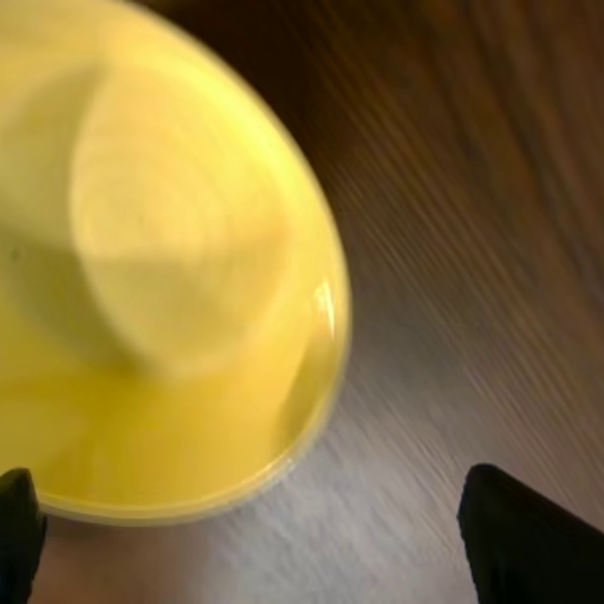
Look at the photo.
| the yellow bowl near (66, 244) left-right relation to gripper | left |
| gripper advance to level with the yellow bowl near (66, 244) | 0.079 meters |
